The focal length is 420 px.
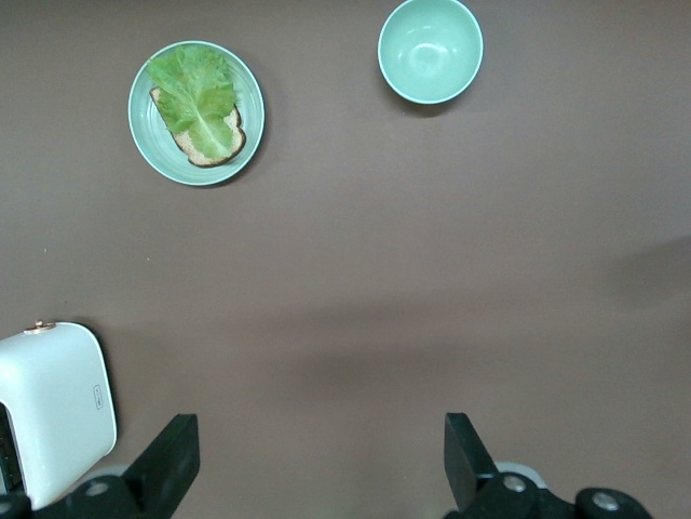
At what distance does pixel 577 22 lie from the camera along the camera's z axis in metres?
0.569

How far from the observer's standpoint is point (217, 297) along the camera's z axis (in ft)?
2.150

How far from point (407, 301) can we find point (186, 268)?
34.7 cm

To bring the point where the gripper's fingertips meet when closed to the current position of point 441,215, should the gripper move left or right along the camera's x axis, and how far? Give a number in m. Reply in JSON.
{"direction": "right", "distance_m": 0.146}

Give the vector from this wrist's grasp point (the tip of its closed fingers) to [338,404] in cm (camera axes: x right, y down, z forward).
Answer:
(-0.7, 16.3, 50.5)

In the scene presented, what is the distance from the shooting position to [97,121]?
2.058ft

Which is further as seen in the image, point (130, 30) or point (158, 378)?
point (158, 378)

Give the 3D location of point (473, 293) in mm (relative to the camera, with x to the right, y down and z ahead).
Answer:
(188, 44, 631)

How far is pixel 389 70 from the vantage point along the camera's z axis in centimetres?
56.2

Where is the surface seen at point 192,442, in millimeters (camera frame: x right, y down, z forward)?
(-54, 62, 145)

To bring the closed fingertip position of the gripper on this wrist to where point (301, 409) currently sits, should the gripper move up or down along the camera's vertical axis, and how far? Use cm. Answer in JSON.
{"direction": "down", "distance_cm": 17.1}

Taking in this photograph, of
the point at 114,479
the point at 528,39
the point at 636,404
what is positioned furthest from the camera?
the point at 636,404

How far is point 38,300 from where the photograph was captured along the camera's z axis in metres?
0.674

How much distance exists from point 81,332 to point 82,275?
0.091 meters

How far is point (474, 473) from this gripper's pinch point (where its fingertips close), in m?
0.068

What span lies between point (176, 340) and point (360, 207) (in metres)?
0.362

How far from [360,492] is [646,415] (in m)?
0.467

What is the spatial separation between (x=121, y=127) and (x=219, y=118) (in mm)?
164

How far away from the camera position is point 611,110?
0.583m

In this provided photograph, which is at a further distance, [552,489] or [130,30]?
[552,489]

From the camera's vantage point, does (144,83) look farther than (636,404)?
No

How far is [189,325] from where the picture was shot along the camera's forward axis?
0.665 metres

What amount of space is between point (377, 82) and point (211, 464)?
2.173 ft

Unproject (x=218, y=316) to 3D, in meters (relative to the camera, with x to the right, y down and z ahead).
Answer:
(-0.206, 0.082, 0.660)

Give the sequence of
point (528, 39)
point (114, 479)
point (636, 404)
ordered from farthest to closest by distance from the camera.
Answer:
point (636, 404) > point (528, 39) > point (114, 479)

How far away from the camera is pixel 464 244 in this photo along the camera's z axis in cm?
62.2

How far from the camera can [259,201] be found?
63.0cm
